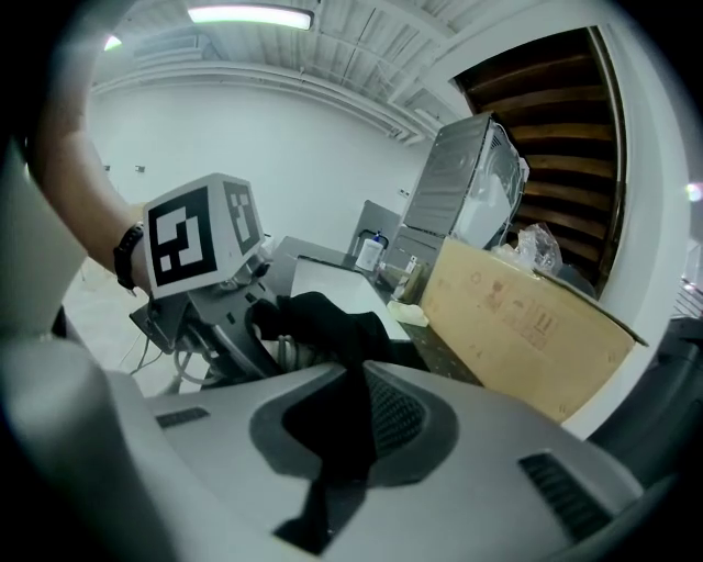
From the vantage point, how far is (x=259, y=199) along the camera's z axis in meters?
1.924

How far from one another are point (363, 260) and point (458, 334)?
0.538 metres

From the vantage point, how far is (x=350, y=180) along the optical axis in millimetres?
2198

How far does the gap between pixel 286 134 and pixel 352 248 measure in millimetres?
1897

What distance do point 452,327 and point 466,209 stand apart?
67.1cm

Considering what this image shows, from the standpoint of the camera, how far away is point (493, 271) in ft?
1.013

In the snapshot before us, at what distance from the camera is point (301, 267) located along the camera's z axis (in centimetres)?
55.9

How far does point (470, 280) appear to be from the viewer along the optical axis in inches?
14.51

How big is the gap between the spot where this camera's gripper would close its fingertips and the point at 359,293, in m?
0.448

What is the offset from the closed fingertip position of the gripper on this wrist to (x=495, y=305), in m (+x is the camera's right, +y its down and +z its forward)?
(0.306, 0.005, 0.187)

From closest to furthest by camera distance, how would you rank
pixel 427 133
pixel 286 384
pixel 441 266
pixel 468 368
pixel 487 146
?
pixel 286 384
pixel 468 368
pixel 441 266
pixel 487 146
pixel 427 133

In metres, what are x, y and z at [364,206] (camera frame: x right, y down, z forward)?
(0.092, -1.048, 2.281)

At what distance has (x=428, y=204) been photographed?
955mm

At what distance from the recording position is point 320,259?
70.2 cm

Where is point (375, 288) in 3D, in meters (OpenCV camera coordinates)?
(0.068, 0.036, 0.644)

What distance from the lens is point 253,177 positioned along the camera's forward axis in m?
1.787

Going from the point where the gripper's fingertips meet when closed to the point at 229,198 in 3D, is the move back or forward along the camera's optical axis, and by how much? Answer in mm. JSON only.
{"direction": "back", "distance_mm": 18}

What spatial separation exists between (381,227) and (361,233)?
34.6 cm

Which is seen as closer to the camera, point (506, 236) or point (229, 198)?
point (229, 198)

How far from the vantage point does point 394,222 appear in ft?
8.327

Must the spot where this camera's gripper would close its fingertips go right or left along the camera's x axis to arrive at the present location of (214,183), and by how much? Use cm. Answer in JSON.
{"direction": "left", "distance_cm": 7.9}

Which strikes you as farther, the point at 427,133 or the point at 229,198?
the point at 427,133

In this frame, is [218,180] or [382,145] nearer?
[218,180]

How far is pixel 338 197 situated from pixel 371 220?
593mm

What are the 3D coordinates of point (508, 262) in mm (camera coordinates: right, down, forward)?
(319, -34, 278)

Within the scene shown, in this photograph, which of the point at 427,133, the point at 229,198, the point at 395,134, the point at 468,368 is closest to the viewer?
the point at 229,198

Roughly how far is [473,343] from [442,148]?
1226 mm
